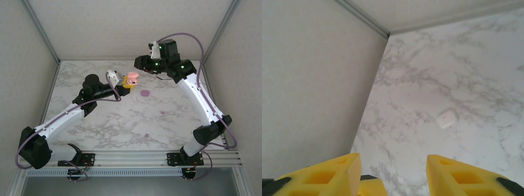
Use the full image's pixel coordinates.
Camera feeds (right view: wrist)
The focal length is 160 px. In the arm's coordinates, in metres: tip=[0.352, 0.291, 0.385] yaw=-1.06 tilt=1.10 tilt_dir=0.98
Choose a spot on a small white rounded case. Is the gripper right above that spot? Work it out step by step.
Small white rounded case: at (446, 118)
Spot straight below the gripper: (511, 174)
Offset right in the image ≈ -0.115 m
Offset up in the image ≈ 0.144 m
Image right, in the arm's axes = (cos(yaw), sin(yaw)) = (cos(-1.06), sin(-1.06)) = (0.489, -0.872)
Image up, in the arm's axes = (-sin(yaw), cos(yaw)) = (0.872, 0.489)
Move = offset right × image right + offset up × image up = -0.115 × (0.489, -0.872) + 0.144 × (0.872, 0.489) = (0.069, 0.171) m
Target = tip + move = (0.352, 0.291) + (0.069, 0.171) = (0.421, 0.462) m
Length of the move = √(0.069² + 0.171²) = 0.184 m
Lined up (within 0.02 m)? 0.184 ≥ 0.02, so no
